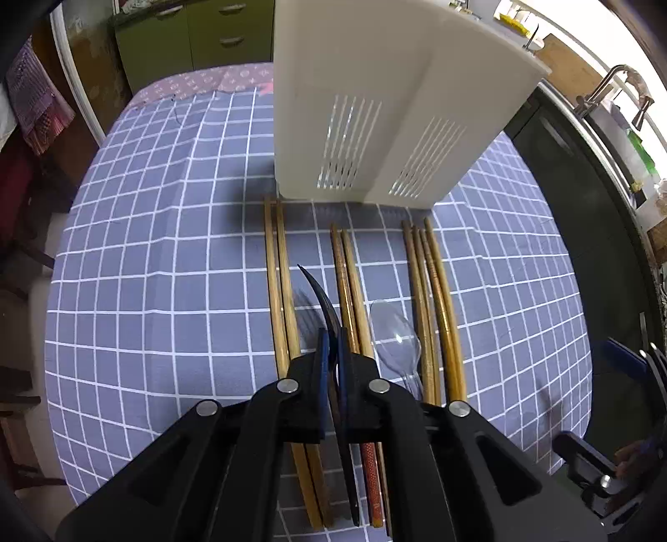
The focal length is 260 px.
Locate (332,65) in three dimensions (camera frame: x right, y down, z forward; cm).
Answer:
(0.1, -9.1, 8.5)

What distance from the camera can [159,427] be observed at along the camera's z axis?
116 mm

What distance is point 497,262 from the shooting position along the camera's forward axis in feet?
0.67

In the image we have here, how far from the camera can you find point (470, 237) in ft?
0.68

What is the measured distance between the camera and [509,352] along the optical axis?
17.4 centimetres

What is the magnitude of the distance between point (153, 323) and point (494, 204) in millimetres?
330

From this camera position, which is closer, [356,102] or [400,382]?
[356,102]

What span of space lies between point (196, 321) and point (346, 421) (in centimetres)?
12.7

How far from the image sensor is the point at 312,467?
123 mm

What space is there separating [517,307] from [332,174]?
20.0 centimetres

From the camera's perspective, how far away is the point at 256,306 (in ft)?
0.52

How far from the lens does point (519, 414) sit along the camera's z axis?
0.15m

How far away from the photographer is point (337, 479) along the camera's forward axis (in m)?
0.12

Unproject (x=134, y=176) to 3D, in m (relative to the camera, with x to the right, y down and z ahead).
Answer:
(-0.186, -0.091, 0.177)

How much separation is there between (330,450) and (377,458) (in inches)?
1.23

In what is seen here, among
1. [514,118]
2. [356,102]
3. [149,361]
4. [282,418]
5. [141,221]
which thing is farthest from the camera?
[514,118]
